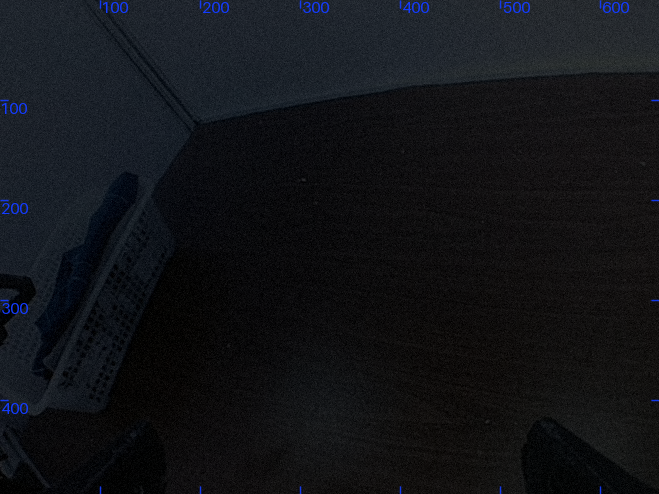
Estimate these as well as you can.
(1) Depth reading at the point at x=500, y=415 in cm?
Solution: 29.0 cm
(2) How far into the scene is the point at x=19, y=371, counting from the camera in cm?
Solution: 52.0 cm
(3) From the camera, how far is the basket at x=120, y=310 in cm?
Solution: 49.8 cm
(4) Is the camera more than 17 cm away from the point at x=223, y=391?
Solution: yes
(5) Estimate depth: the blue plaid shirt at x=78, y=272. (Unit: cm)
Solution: 45.0 cm
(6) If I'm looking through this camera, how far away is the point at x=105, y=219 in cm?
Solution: 50.2 cm
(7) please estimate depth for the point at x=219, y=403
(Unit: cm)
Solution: 41.3 cm
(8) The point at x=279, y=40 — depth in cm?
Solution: 62.7 cm
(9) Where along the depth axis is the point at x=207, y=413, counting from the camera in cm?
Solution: 41.2 cm
